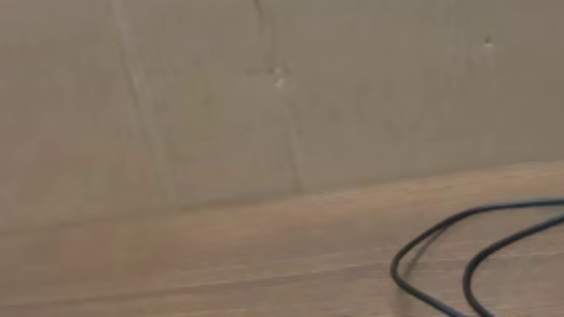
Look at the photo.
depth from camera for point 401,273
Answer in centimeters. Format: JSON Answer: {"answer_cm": 46.9}
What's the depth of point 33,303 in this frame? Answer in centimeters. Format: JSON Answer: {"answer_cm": 57.2}
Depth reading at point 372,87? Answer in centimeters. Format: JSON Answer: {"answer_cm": 60.1}
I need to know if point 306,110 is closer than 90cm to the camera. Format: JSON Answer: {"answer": true}
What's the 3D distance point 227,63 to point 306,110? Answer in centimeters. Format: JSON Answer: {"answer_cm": 8.6}
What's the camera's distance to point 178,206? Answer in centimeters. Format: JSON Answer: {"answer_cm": 69.6}
